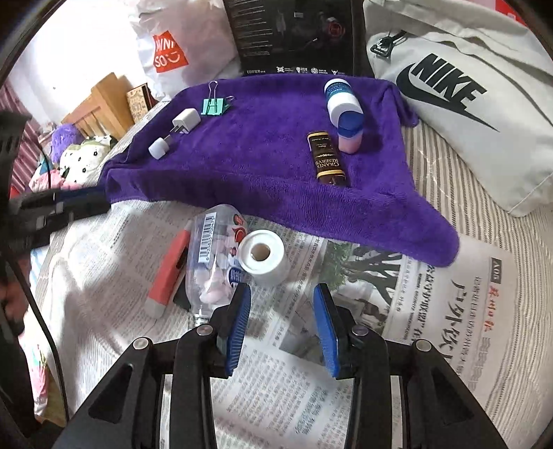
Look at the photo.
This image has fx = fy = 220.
Looking through the camera, the brown bar at (327, 160) is about 17 cm away.
Along the camera's viewing axis, the coral utility knife at (168, 273) is 15 cm out.
Along the camera's viewing axis, pixel (230, 223) is 13 cm out.
As the crow flies, pixel (207, 328) to the white-and-blue bottle at (341, 98) is 22 cm.
The range from the camera to the teal binder clip at (215, 105) is 26 cm.
Along the optical axis, the white charger plug at (186, 121) is offset behind the purple towel at (263, 164) by 5 cm.
The depth of the blue cap at (349, 132) is 16 cm.
